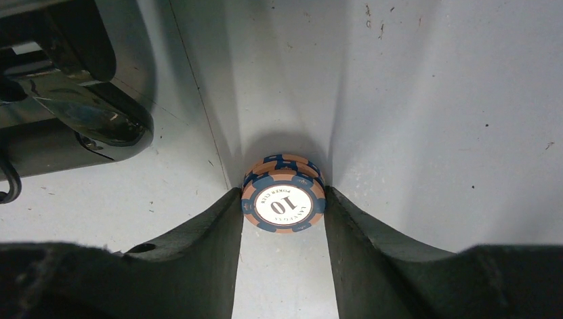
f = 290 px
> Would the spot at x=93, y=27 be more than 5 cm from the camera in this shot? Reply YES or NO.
YES.
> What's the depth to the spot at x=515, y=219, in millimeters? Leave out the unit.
159
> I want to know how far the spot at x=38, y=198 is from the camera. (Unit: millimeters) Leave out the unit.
155
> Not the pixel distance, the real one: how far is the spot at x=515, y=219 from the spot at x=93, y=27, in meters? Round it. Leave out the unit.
0.21
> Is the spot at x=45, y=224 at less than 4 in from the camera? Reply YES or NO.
NO.
